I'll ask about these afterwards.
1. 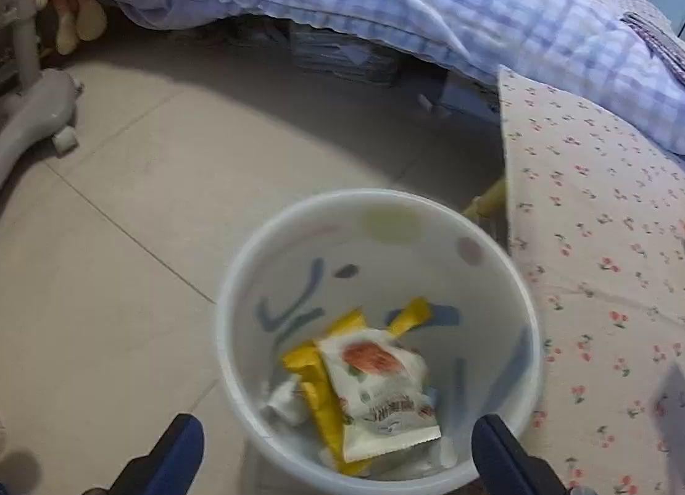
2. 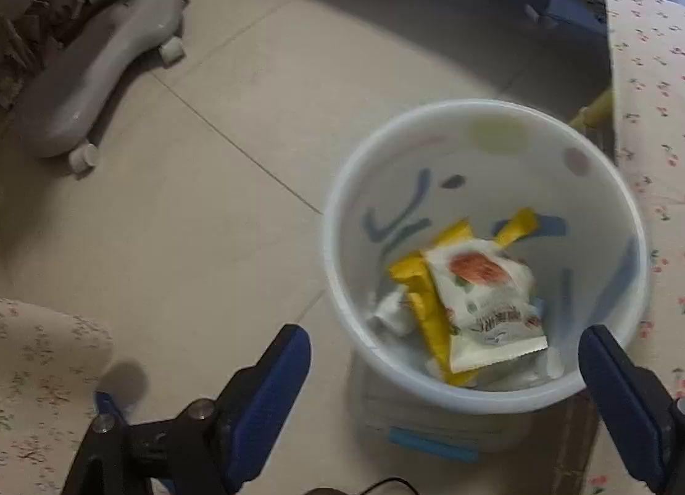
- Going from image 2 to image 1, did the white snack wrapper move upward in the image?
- No.
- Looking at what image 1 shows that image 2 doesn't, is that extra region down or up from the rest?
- Up.
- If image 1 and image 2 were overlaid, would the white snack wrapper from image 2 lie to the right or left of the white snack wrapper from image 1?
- Right.
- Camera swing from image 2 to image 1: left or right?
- Right.
